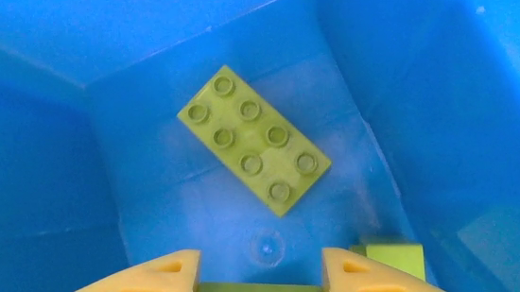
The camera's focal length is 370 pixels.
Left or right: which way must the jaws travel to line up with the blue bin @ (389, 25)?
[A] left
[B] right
B

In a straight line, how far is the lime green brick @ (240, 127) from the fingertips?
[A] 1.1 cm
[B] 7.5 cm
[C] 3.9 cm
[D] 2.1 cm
B

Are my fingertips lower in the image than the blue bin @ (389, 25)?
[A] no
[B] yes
B

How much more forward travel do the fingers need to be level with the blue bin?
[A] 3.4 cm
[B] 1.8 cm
A

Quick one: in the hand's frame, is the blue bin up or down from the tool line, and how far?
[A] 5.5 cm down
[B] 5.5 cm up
B

